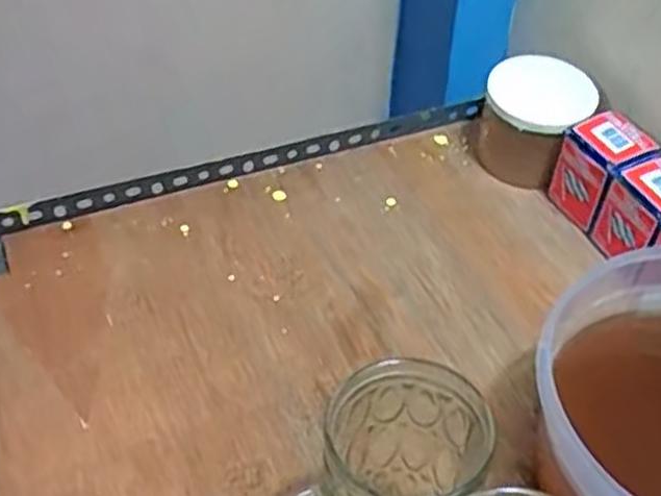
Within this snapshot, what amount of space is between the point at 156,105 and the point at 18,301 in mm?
449

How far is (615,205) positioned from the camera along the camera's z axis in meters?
0.575

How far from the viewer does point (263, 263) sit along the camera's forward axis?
59.2cm

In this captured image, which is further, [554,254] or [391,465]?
[554,254]

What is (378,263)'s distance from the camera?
59.9 centimetres

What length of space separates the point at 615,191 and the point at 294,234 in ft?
0.785

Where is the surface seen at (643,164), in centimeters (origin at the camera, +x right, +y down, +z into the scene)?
(22.7, -6.1, 57.4)

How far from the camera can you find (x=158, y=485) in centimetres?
47.1

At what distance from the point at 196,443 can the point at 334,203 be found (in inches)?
9.07

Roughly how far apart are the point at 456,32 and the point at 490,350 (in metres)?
0.336

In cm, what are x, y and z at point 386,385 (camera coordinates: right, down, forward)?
(2.7, 6.6, 38.6)

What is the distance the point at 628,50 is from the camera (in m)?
0.633

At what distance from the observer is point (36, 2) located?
666mm

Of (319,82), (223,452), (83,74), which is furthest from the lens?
(319,82)

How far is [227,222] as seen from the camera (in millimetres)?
627

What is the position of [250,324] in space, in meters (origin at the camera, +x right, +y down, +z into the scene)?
(-0.056, 0.053, 0.558)

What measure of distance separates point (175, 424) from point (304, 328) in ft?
0.367

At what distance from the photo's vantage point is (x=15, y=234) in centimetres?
61.2

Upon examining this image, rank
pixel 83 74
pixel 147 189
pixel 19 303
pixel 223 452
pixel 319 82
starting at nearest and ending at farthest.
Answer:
pixel 223 452
pixel 19 303
pixel 147 189
pixel 83 74
pixel 319 82

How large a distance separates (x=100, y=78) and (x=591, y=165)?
0.523 meters

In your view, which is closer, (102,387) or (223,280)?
(102,387)

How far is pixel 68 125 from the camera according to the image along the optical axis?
2.971ft
